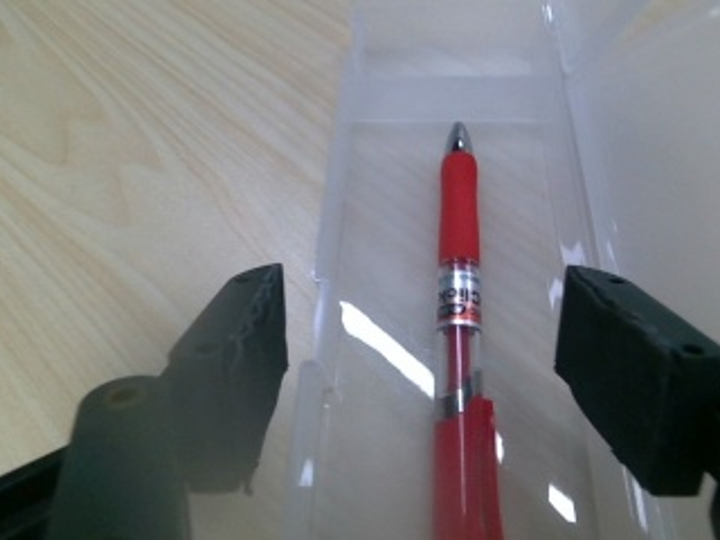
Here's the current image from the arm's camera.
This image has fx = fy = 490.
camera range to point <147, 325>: 14.4 centimeters
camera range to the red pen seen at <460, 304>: 12.9 centimeters
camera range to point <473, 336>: 12.6 centimeters
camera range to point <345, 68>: 19.0 centimeters
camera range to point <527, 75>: 17.9 centimeters
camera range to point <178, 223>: 16.0 centimeters
